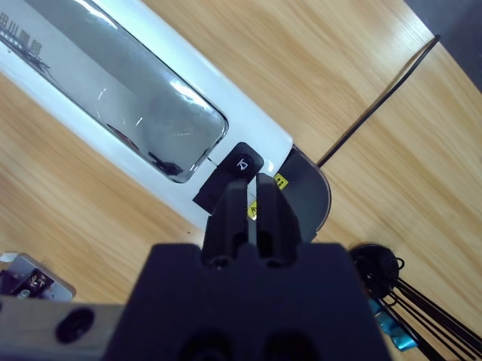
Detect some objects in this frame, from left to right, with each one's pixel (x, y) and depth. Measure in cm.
small grey metal device: [24, 277], 34.1 cm
white rectangular appliance: [114, 73], 12.8 cm
black cable: [376, 105], 34.8 cm
blue plastic object: [401, 339], 26.4 cm

